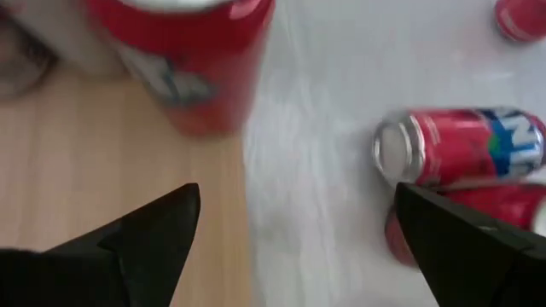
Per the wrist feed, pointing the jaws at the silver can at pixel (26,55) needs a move up.
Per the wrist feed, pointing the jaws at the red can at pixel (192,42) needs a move up.
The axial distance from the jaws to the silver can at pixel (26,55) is 73 millimeters.
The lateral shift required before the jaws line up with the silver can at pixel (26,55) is 153 millimeters to the left.
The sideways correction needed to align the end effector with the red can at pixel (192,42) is 35 millimeters to the left.
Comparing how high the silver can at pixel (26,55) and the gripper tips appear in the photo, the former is higher.
